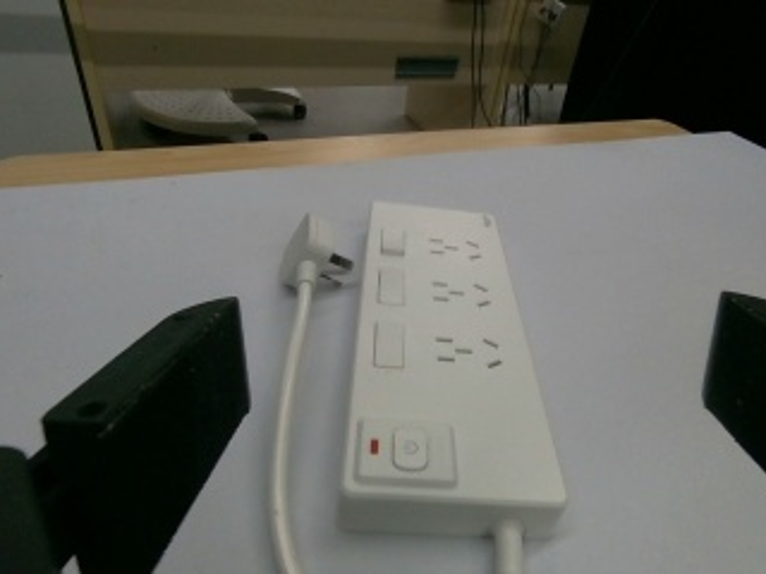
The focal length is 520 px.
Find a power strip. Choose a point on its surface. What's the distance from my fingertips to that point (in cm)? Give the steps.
Where the fingertips would meet: at (466, 321), depth ≈ 11.4 cm
Power strip: at (451, 460), depth ≈ 19.9 cm
Forward = object depth - fingertip depth = 19.9 - 11.4 = 8.5 cm
Right of the fingertips ≈ 0.2 cm
Down from the fingertips ≈ 5.9 cm
Distance = √(forward² + right² + down²) = √(8.5² + 0.2² + 5.9²) = 10.3 cm
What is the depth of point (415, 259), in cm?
30.4
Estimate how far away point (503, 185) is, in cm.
45.6
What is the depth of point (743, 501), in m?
0.235
